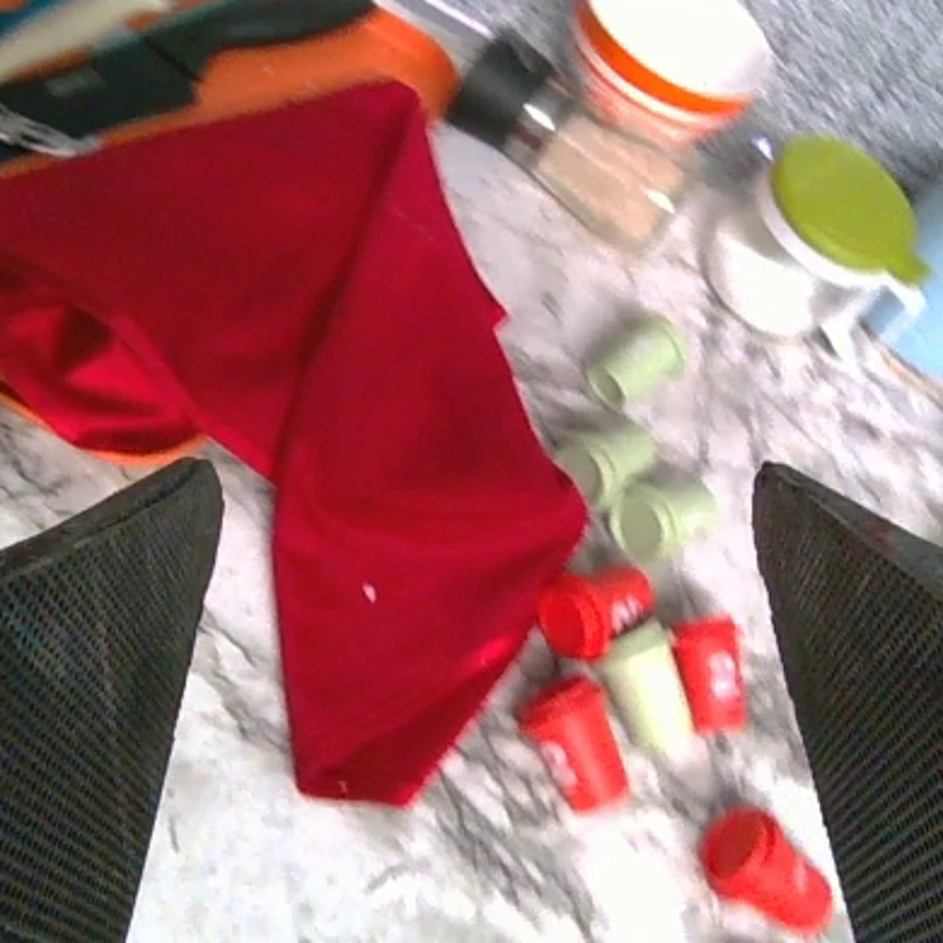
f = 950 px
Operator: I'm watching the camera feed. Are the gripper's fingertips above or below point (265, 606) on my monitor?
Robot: Above.
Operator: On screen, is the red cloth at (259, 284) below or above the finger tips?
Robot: Above.
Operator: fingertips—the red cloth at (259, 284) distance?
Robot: 26.5 cm.
